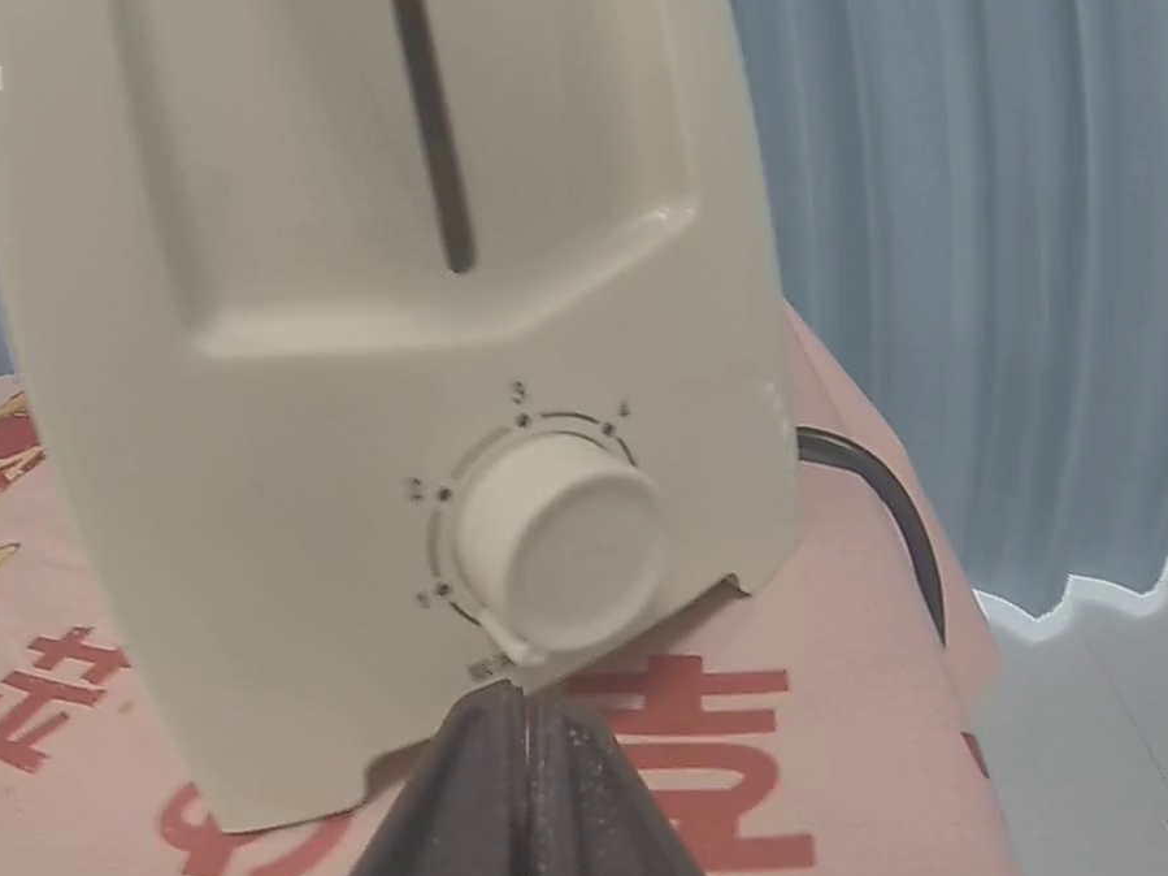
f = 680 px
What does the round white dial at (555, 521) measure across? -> I'd estimate 2.9 centimeters.
